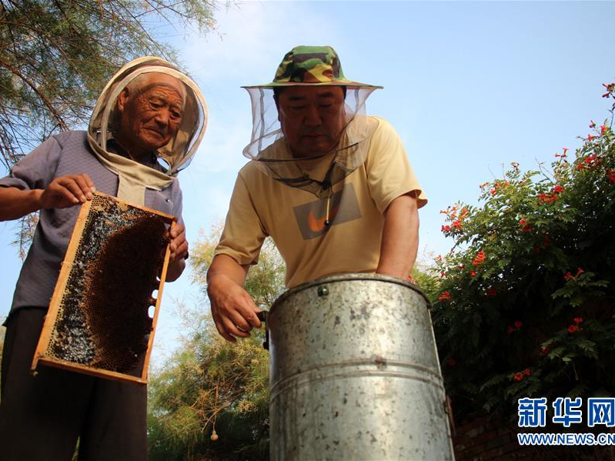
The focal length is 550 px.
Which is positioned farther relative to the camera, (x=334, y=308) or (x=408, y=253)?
(x=408, y=253)

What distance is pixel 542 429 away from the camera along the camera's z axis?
15.9 feet

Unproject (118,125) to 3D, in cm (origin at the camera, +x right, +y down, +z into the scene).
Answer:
(-86, -48, 248)

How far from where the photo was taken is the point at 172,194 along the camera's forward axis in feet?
8.07

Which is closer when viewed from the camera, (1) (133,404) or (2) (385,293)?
(2) (385,293)

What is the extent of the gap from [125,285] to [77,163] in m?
0.57

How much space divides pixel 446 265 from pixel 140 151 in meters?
4.17

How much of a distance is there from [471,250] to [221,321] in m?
4.18

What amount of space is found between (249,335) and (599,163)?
4139 millimetres

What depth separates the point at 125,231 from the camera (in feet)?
6.95

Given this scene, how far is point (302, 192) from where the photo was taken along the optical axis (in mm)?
2223

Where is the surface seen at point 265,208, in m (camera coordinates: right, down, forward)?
(-0.18, -0.09, 2.31)

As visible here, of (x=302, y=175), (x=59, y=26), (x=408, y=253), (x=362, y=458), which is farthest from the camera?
(x=59, y=26)

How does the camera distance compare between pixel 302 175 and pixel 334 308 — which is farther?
pixel 302 175

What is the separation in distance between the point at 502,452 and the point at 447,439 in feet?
13.8

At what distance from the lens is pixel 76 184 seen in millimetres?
1954

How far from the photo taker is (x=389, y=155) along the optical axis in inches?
83.4

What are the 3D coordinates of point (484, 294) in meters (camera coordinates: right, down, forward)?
(1.68, 0.61, 5.27)

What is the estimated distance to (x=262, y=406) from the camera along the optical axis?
30.5 feet

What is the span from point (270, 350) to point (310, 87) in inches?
39.1

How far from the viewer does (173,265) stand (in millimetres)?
2285

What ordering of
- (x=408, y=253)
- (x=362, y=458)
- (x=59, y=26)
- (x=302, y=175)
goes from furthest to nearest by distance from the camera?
1. (x=59, y=26)
2. (x=302, y=175)
3. (x=408, y=253)
4. (x=362, y=458)

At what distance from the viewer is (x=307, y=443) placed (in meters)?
1.39
